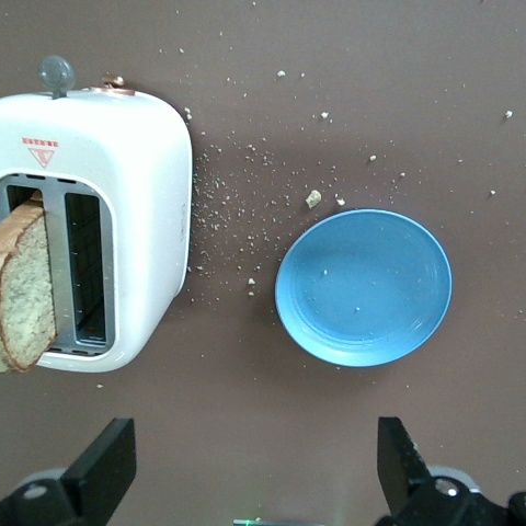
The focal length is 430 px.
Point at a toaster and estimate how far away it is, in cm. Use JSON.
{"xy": [149, 186], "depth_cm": 32.0}
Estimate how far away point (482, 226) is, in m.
0.469
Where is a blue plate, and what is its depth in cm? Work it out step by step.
Position in the image: (362, 288)
Endpoints: (275, 288), (452, 288)
Span in pixels = 452 − 275 = 177 px
Physical span ≈ 19.6 cm
Distance from the camera = focal length × physical span ÷ span in pixels = 430 × 19.6 ÷ 177 = 47.6 cm
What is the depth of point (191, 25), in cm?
39.7
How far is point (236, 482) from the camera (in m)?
0.635
